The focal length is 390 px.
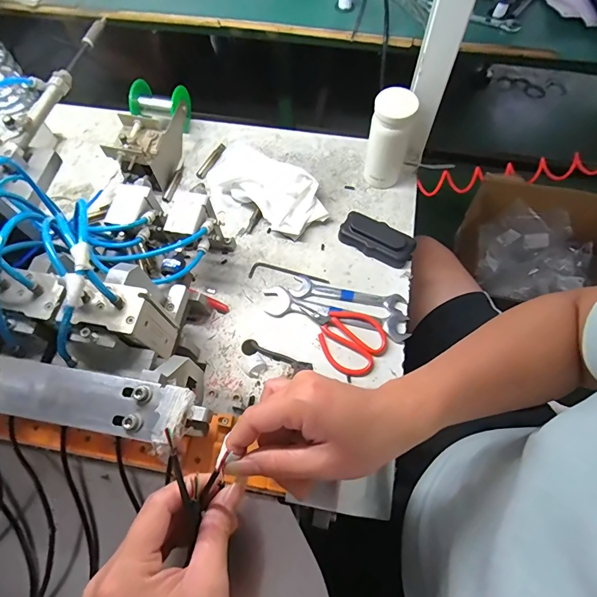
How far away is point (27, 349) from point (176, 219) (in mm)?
203

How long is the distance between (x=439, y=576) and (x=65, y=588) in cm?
32.3

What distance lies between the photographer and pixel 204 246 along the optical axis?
46.5 centimetres

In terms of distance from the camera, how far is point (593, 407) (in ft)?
0.85

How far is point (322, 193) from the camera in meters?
0.60

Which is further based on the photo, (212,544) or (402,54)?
(402,54)

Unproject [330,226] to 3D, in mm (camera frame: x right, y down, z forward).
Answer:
(49, -109, 580)

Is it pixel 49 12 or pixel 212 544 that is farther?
pixel 49 12

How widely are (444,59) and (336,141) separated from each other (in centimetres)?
21.5

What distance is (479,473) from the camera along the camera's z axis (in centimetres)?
36.2

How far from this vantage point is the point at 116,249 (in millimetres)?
461

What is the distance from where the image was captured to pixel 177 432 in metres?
0.27

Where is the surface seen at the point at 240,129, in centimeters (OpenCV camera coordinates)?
(-10.0, -29.0, 66.2)

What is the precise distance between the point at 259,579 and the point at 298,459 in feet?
0.66

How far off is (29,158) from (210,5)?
382mm

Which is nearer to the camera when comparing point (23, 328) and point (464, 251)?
point (23, 328)

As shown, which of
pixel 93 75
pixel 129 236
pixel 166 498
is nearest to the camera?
pixel 166 498

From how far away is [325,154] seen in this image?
0.64 metres

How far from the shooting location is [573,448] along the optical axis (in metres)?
0.25

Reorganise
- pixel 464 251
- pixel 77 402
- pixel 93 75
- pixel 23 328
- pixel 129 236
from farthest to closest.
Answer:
1. pixel 93 75
2. pixel 464 251
3. pixel 129 236
4. pixel 23 328
5. pixel 77 402

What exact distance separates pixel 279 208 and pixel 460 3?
0.31 meters

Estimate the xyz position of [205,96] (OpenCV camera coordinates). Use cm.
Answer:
(-40.6, -87.7, 167.6)

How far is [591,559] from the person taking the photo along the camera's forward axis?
20.3 cm
